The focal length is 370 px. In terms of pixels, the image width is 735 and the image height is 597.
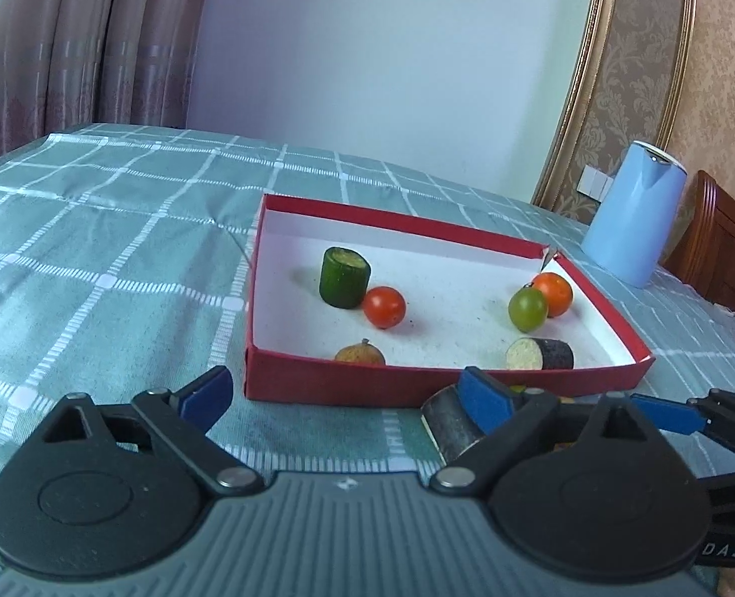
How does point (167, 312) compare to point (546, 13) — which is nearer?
point (167, 312)

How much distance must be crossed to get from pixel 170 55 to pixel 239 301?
3.937ft

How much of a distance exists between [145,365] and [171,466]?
12.4cm

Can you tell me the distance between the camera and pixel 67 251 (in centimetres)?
20.7

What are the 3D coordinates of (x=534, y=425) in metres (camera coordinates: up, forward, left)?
(-0.030, 0.079, -0.040)

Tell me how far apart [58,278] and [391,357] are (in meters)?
0.223

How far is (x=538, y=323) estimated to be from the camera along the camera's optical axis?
0.279 meters

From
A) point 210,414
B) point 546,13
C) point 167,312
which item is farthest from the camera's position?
point 546,13

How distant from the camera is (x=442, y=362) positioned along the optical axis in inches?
8.98

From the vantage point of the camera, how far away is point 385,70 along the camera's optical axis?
0.997 metres

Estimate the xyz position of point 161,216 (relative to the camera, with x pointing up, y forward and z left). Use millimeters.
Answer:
(70, 282, 177)

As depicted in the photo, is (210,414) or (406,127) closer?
(210,414)

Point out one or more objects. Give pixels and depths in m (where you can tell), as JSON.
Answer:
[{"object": "brown fruit", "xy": [359, 354]}, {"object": "wooden chair", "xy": [724, 252]}, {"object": "white floor", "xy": [447, 335], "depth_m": 0.255}, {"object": "teal checked tablecloth", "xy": [106, 273], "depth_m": 0.204}, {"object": "green tomato", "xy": [526, 308], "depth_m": 0.275}, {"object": "red tomato", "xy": [383, 306], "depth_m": 0.230}]

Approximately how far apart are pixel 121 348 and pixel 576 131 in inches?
46.24

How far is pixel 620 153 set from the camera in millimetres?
916

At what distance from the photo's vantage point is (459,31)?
90.2 cm

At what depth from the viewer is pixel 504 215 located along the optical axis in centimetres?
58.5

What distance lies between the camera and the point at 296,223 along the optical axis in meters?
0.309
